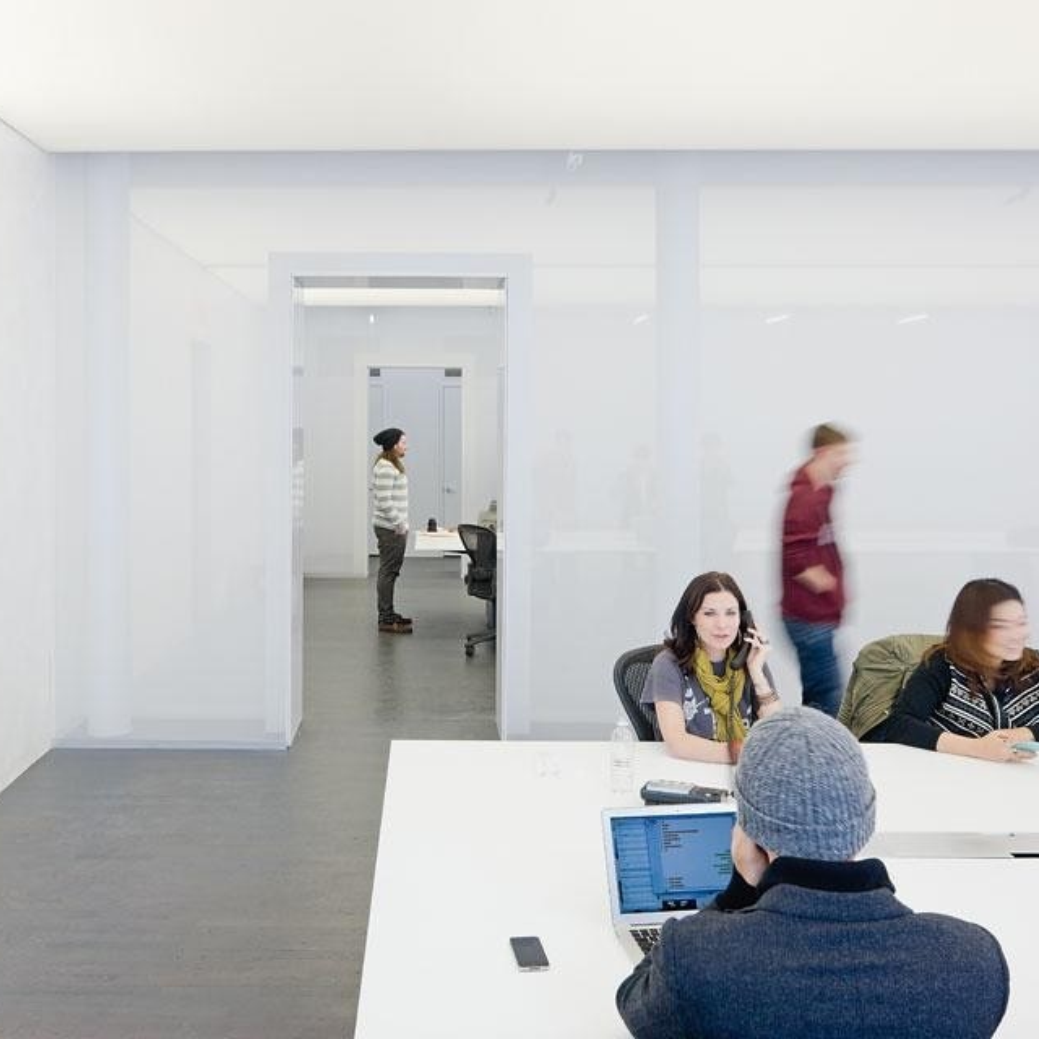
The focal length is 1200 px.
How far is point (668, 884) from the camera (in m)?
2.24
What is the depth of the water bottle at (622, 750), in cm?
322.9
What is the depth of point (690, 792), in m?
2.96
